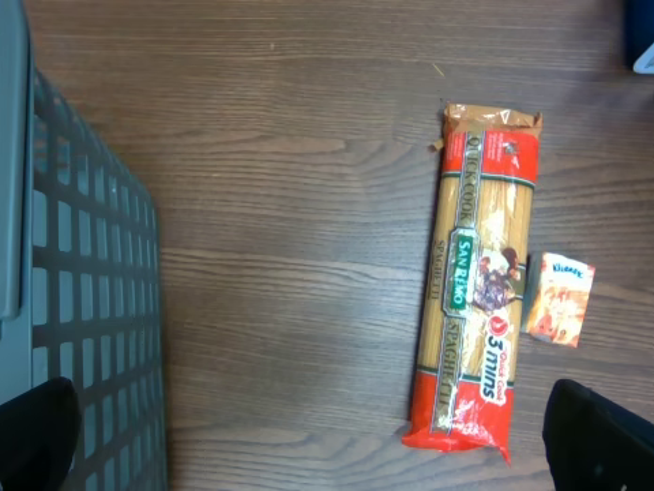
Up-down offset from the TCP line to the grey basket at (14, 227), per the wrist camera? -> 0.006 meters up.
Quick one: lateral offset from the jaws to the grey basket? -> 0.110 meters to the left.
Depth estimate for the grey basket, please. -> About 0.166 meters.
